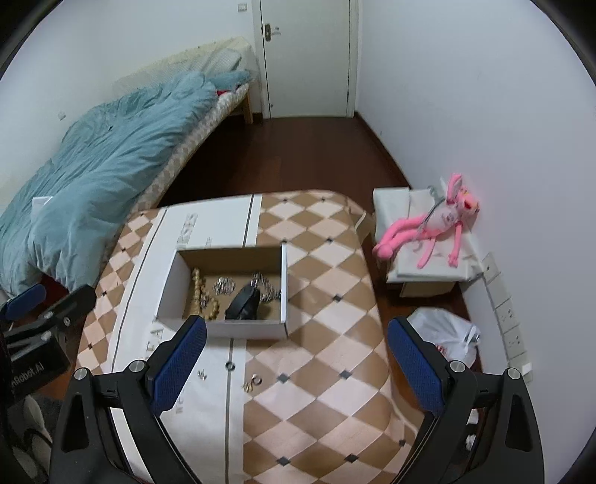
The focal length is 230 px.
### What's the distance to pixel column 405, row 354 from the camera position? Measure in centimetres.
Approx. 8.5 cm.

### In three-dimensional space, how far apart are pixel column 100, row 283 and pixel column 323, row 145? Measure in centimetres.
Approx. 161.9 cm.

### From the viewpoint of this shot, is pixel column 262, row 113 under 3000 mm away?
Yes.

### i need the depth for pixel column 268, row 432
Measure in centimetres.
Approx. 22.2 cm.

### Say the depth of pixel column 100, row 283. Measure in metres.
Approx. 0.363 m.

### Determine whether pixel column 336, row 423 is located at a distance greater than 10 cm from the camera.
Yes.

